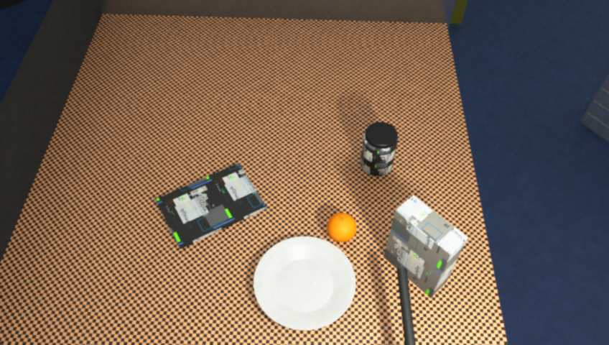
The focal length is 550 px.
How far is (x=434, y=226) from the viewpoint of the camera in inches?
44.30

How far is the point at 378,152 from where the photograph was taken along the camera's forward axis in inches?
53.99

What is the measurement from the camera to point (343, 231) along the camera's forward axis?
4.230ft

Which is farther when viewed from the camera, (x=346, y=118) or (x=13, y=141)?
(x=346, y=118)

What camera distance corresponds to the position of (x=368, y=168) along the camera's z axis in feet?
4.715

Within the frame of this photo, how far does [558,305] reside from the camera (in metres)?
2.168

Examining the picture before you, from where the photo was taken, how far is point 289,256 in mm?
1303

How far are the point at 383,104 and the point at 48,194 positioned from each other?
0.947 m

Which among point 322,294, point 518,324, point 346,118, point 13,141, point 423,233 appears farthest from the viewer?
point 518,324

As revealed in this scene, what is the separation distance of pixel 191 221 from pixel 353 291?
1.427 ft

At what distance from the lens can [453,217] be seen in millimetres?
1382

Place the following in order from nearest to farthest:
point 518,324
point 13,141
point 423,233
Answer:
point 423,233 < point 13,141 < point 518,324

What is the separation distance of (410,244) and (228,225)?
451 millimetres

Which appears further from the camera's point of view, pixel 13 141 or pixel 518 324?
pixel 518 324

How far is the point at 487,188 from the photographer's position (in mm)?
2505

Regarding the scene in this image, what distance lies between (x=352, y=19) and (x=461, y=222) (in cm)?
82.5

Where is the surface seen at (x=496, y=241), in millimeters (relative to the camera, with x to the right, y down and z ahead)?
(816, 291, 2341)

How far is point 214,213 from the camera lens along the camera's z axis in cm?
137.4

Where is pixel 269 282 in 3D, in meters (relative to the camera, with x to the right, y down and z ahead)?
(-0.080, 0.251, 1.263)

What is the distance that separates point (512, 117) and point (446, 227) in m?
1.853

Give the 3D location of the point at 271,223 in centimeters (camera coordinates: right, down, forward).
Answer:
(-8.3, 12.6, 136.9)

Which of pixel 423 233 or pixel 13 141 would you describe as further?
pixel 13 141

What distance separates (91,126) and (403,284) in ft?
3.209
